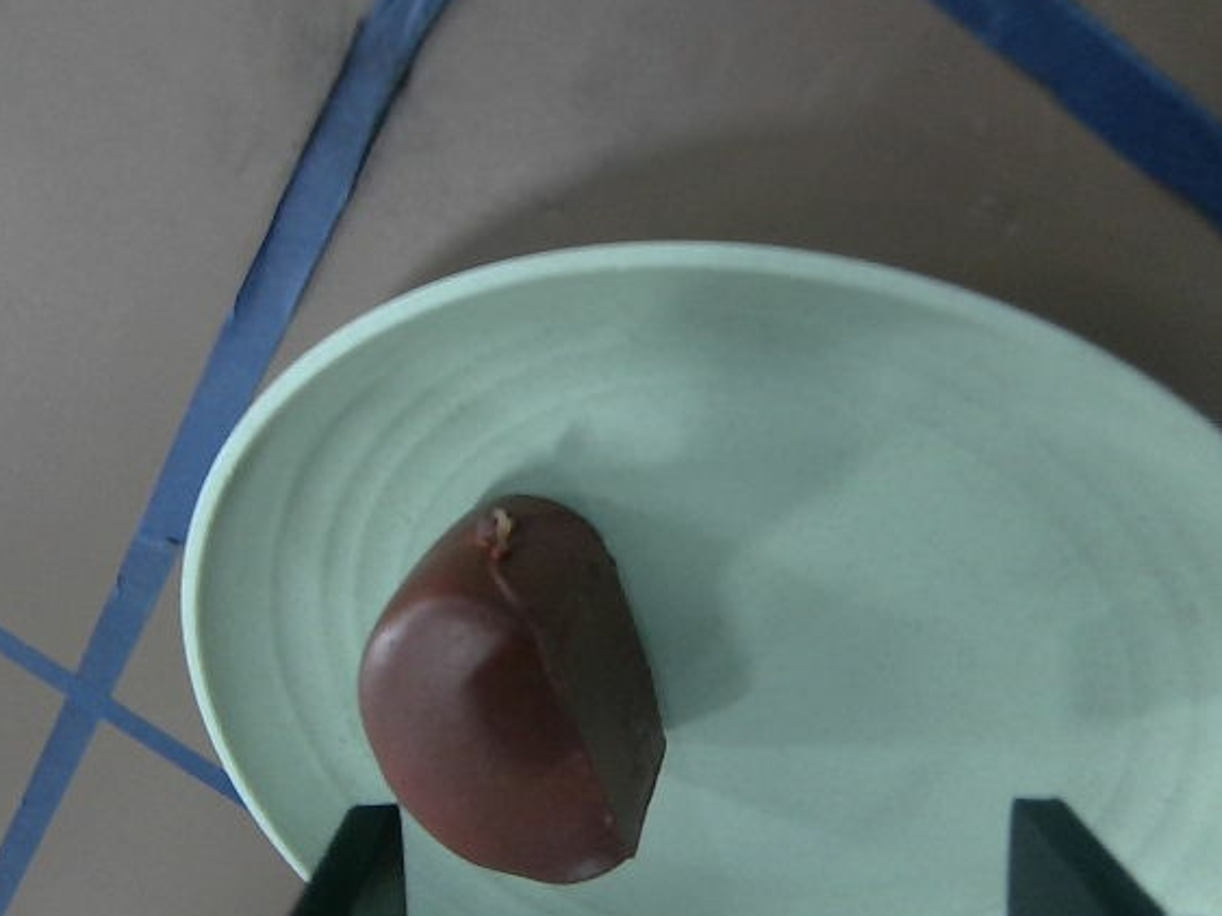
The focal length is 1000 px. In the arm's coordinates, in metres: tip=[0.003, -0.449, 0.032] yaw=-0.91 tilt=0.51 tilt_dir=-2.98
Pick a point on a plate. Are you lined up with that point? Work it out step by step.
Plate: at (947, 569)
Where the gripper would land: (732, 684)
Offset right in the picture: about 0.034 m
Offset up in the picture: about 0.032 m
Picture right, in the arm's axes = (cos(yaw), sin(yaw)) = (cos(-0.91), sin(-0.91)) = (0.614, -0.790)
Picture up, in the arm's axes = (-sin(yaw), cos(yaw)) = (0.790, 0.614)
Move = offset right * picture right + offset up * picture up = 0.034 * (0.614, -0.790) + 0.032 * (0.790, 0.614) = (0.046, -0.007) m
Target = tip + move = (0.003, -0.449) + (0.046, -0.007) = (0.049, -0.456) m
Distance to move = sqrt(0.046^2 + (-0.007)^2) = 0.047 m
Lined up (within 0.02 m)? 0.047 >= 0.02, so no
